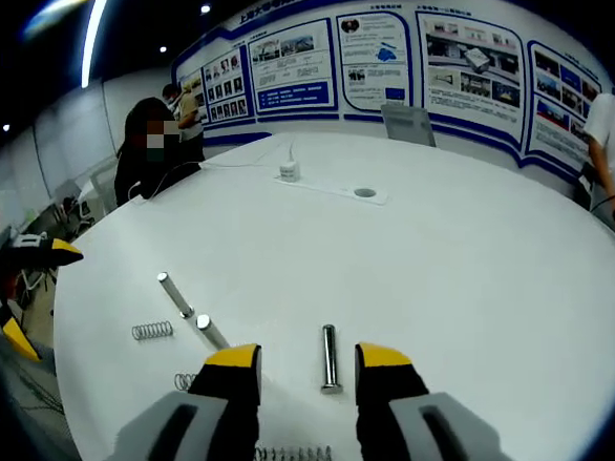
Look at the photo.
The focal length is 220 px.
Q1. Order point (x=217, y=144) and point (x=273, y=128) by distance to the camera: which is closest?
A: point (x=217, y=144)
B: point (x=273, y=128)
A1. B

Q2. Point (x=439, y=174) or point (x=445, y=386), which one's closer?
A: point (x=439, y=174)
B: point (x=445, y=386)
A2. B

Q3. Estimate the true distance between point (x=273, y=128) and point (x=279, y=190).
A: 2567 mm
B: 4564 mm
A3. A

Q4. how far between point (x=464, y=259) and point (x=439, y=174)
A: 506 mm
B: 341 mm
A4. B

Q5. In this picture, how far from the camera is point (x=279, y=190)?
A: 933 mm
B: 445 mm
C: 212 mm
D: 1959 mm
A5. B

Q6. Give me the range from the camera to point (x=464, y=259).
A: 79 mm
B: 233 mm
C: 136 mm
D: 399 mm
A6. B

